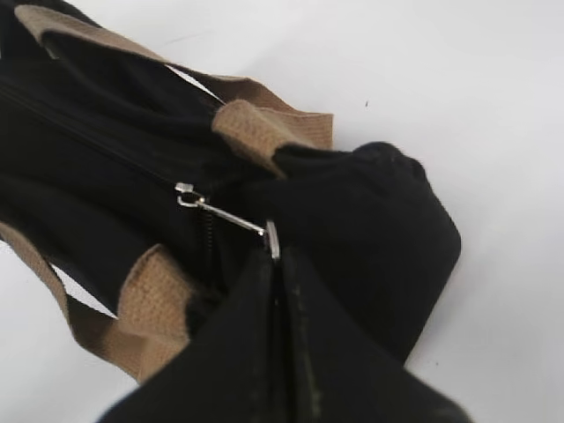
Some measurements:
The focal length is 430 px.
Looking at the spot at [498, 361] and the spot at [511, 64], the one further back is the spot at [511, 64].
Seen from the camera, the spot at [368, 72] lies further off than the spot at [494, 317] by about 0.074 m.
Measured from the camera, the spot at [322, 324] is 0.082 m away.
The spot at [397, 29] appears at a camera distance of 0.336 m.
